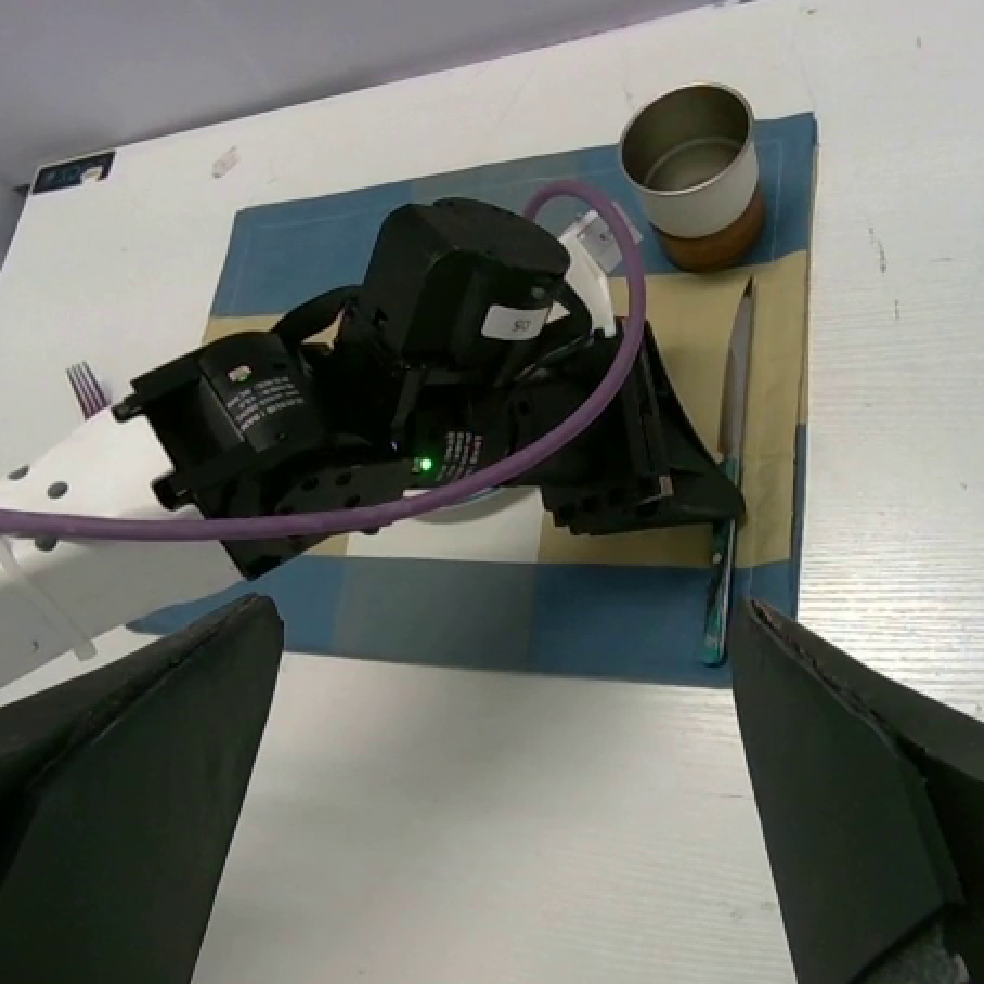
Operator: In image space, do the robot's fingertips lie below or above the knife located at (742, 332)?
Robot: Below
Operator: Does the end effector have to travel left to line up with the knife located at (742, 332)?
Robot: No
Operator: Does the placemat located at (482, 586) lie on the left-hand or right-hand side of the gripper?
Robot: Left
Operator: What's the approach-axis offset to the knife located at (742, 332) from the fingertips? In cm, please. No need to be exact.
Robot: Roughly 33 cm
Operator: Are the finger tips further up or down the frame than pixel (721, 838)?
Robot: Up
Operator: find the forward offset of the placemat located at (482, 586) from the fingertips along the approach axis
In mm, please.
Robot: Roughly 218 mm
